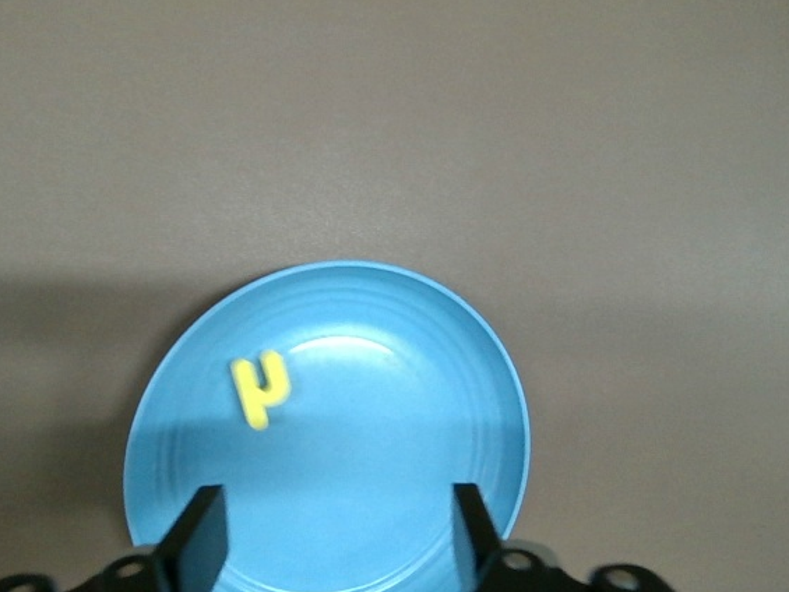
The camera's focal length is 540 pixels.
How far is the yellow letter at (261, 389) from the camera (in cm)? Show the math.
True size ≈ 2.5 cm
Opposite edges: (238, 397), (289, 382)
Apparent size = sqrt((289 - 238)^2 + (397 - 382)^2) = 53 px
Distance from the camera = focal length * true size / apparent size = 540 * 2.5 / 53 = 25.5 cm
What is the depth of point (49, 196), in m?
0.24
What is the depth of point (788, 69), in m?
0.35
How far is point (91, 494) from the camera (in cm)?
25.0
